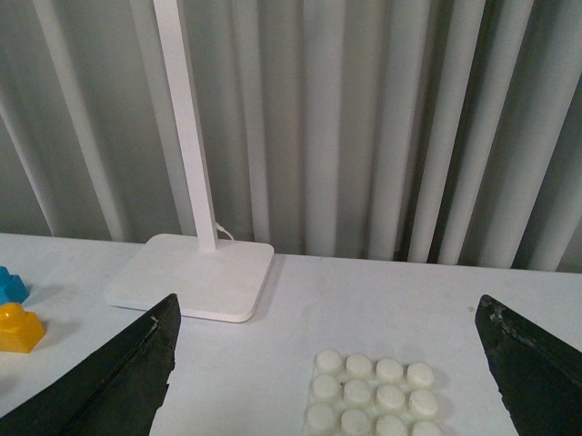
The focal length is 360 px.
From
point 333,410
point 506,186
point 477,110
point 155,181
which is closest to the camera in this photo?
point 333,410

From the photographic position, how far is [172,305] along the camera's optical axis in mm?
94

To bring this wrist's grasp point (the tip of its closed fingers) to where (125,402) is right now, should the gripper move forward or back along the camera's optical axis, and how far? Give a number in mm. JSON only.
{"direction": "back", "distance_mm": 27}

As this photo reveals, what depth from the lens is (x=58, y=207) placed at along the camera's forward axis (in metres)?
0.682

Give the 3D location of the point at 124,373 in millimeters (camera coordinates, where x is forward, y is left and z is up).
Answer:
(72, 33, -30)

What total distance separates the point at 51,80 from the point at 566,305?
82.0 centimetres

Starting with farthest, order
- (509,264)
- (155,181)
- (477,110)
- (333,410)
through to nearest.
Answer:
(155,181)
(509,264)
(477,110)
(333,410)

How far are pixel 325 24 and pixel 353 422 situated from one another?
459 millimetres

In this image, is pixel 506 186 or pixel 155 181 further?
pixel 155 181

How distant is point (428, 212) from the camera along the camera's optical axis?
541 millimetres

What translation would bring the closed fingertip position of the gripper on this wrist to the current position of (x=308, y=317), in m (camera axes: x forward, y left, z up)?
(0.373, -0.015, -0.102)

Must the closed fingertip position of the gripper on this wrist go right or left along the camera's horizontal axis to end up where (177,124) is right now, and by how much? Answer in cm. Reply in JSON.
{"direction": "left", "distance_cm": 15.3}

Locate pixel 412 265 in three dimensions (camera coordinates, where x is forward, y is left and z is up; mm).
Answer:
(572, -191, -69)

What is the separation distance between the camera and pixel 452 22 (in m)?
0.412

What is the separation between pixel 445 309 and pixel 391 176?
0.654 feet

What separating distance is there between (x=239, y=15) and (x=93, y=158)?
33.2 cm

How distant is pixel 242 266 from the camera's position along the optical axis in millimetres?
543

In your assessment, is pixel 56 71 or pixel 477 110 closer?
pixel 477 110

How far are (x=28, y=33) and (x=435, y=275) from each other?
705 millimetres

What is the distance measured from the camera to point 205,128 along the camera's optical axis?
57.5 cm

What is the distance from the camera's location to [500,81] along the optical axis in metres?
0.424

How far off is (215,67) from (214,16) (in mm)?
66

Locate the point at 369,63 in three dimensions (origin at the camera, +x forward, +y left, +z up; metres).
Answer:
(0.485, -0.105, 0.215)

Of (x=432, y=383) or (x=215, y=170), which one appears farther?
(x=215, y=170)

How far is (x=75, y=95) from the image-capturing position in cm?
54.1

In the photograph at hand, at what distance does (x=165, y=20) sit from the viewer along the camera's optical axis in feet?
1.303

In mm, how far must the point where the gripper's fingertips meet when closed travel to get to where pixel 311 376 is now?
330
